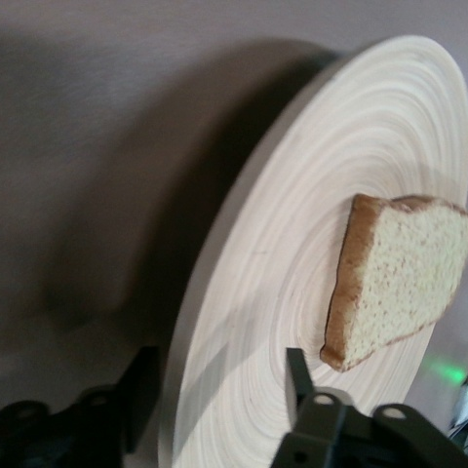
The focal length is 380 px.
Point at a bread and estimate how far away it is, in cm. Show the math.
Location: (405, 249)
Edge pixels: (385, 344), (416, 196)
Size in the image = √((416 − 385)² + (344 − 196)²) = 151 px
True size ≈ 10.9 cm
Distance = focal length × true size ÷ size in the image = 380 × 10.9 ÷ 151 = 27.4 cm
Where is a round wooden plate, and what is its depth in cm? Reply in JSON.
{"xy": [379, 127], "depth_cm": 20.6}
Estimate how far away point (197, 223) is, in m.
0.165
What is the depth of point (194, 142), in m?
0.152
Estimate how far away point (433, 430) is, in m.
0.100
